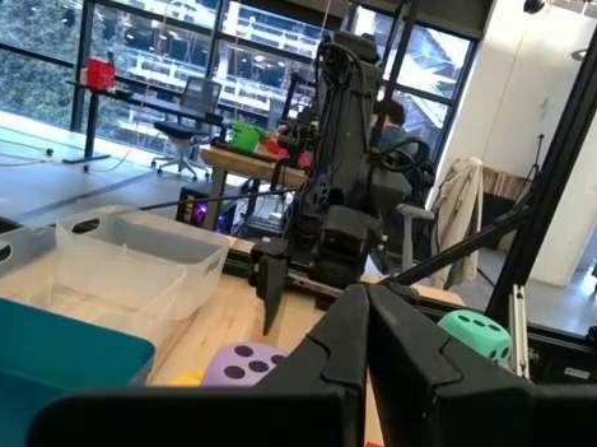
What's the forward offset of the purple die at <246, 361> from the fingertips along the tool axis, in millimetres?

195 mm

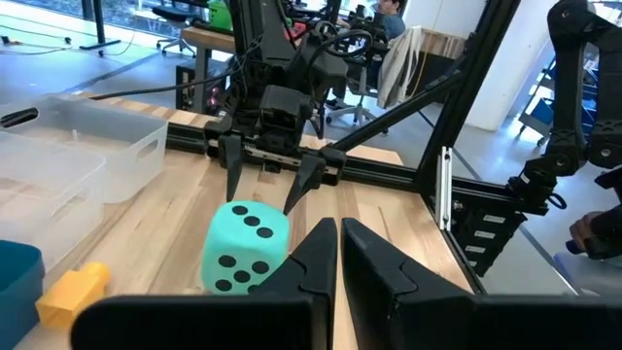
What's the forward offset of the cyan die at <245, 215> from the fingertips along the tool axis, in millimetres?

182 mm

